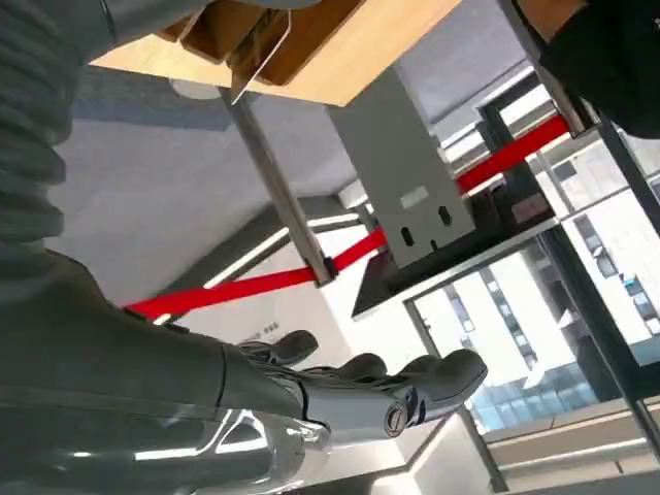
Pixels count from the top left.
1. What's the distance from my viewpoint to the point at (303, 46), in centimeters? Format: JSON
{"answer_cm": 25.5}
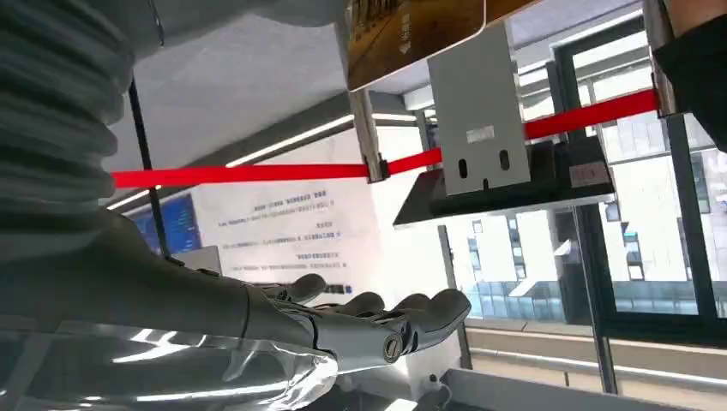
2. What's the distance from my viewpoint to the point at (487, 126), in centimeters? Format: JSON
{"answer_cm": 89.6}
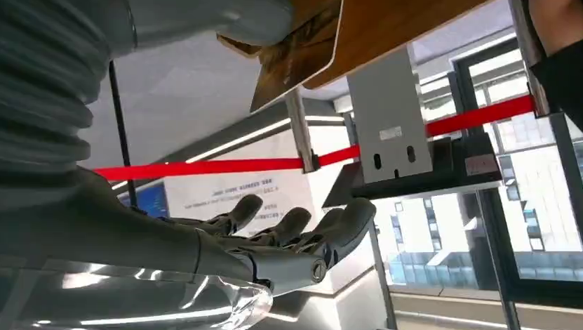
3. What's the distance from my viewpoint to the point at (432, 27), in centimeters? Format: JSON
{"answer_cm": 12.6}
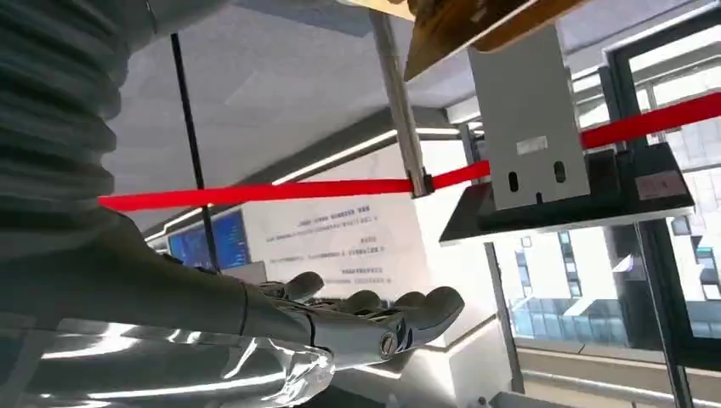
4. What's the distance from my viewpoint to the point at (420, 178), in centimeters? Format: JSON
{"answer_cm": 130.2}
